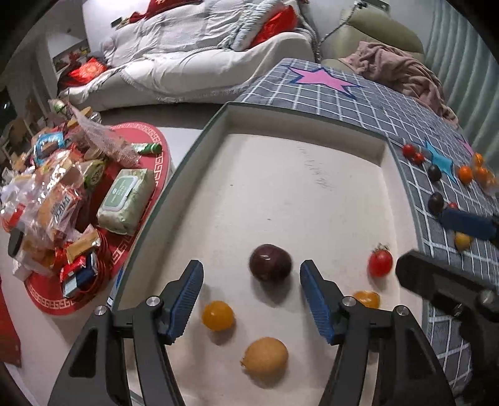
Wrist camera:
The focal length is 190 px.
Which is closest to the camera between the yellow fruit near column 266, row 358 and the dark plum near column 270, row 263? the yellow fruit
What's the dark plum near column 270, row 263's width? 28 millimeters
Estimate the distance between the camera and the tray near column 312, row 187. 174 millimeters
